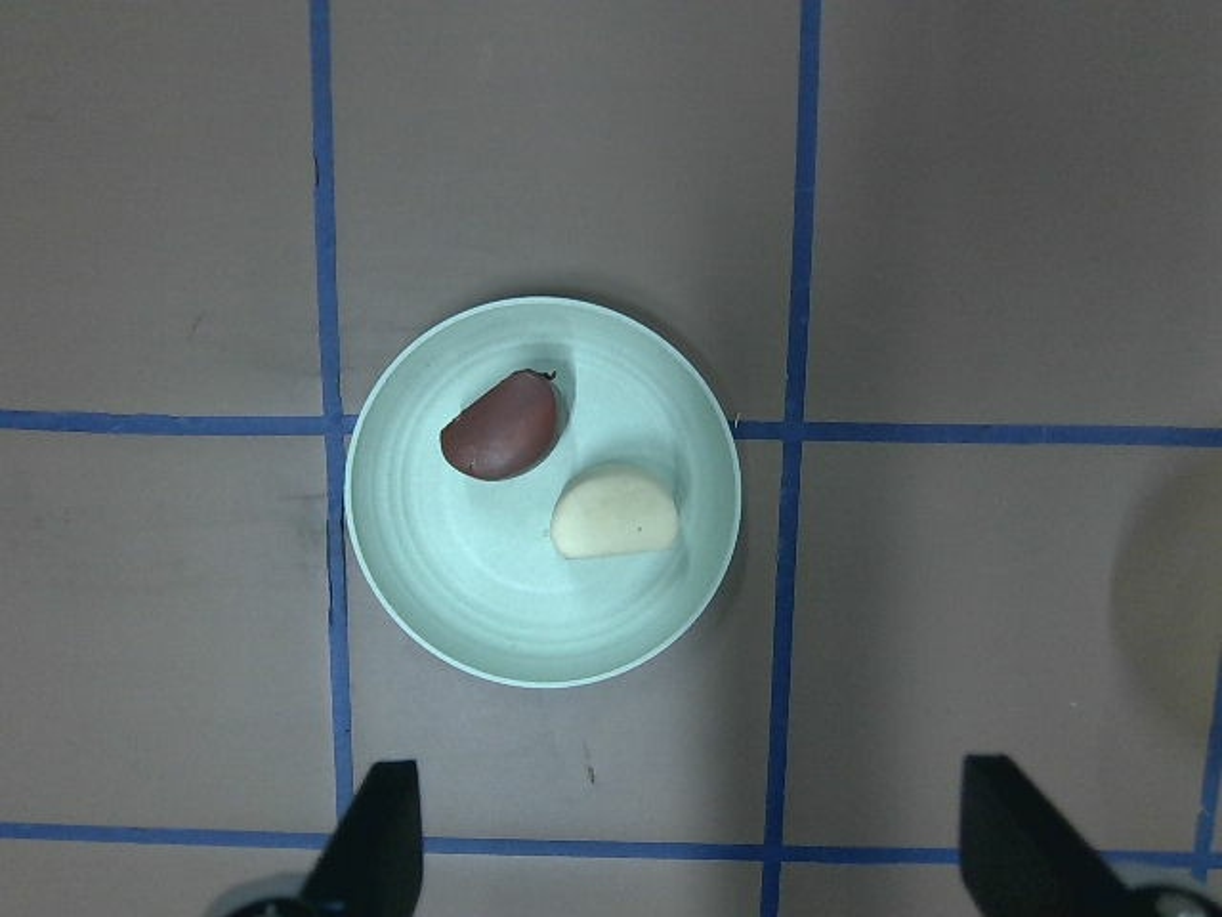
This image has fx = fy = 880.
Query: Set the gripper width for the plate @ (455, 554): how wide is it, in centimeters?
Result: 19.9 cm
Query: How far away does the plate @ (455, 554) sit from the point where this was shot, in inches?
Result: 18.6 in
